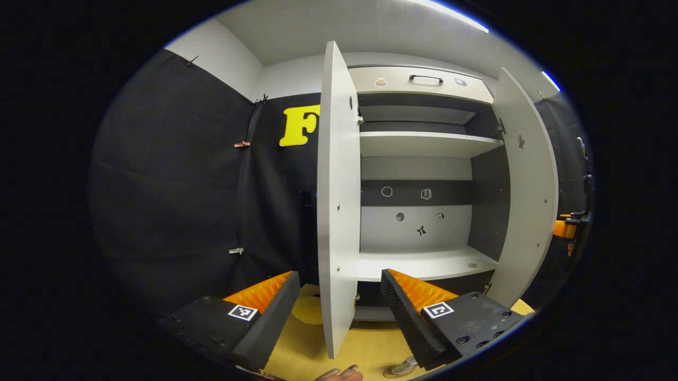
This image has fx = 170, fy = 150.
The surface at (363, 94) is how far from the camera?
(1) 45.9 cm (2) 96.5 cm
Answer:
1
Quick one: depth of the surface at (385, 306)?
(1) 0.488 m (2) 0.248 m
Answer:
1
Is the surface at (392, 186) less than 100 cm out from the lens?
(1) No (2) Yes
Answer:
2
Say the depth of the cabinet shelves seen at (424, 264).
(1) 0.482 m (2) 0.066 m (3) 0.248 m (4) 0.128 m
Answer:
1
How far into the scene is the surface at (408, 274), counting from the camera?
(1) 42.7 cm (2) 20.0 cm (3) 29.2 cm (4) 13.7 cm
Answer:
1
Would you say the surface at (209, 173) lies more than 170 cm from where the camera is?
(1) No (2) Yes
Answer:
1
